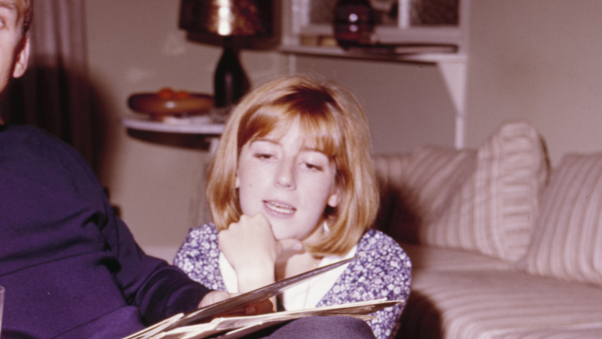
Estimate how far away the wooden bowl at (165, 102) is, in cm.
402.3
